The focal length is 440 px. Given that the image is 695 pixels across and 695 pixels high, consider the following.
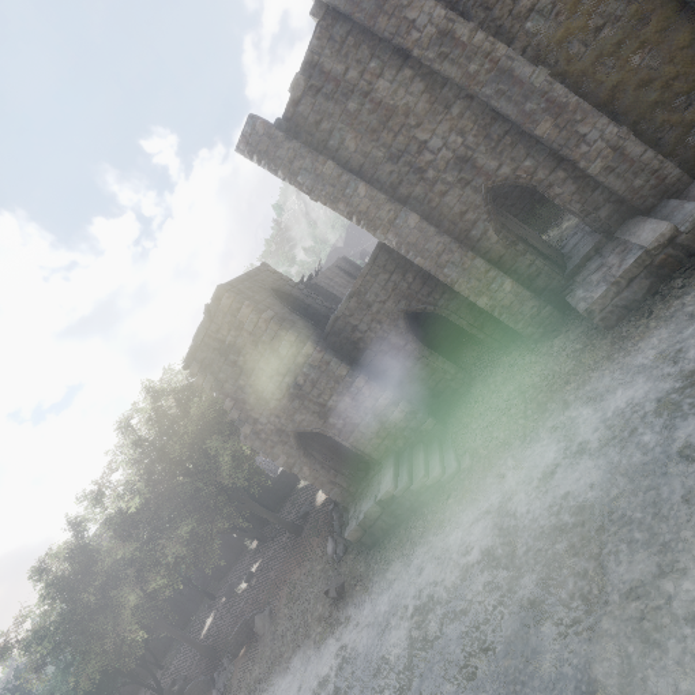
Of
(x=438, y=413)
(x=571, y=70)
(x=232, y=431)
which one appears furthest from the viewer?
(x=232, y=431)

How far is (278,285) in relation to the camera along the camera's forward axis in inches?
830

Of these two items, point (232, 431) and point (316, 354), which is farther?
point (232, 431)

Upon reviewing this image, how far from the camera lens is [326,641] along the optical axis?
16.7m

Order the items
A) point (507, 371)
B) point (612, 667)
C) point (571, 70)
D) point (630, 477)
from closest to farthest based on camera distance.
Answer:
point (612, 667), point (630, 477), point (571, 70), point (507, 371)

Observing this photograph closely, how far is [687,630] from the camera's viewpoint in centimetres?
763

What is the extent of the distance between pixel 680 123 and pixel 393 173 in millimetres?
8195

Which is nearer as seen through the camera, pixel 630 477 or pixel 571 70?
pixel 630 477

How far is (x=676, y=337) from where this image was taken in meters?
11.7

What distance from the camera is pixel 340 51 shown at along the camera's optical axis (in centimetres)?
1424

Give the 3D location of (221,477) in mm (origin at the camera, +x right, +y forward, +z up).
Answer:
(-6503, 21552, -6719)

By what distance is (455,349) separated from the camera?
21.2m

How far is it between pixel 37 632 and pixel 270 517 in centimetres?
1302

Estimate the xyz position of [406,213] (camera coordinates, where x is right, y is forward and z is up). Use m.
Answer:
(1.94, 15.26, 4.47)

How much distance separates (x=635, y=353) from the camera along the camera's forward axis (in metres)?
12.5

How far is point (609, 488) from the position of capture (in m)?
10.8

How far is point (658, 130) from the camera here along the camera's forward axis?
13.8m

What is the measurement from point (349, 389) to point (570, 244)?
32.8 ft

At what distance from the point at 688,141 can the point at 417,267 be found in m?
8.45

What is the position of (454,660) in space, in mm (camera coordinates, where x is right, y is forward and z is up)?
(2843, 11353, -8417)

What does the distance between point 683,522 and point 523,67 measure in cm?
1242

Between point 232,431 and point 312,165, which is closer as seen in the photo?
point 312,165

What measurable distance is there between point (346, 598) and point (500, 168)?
1690cm
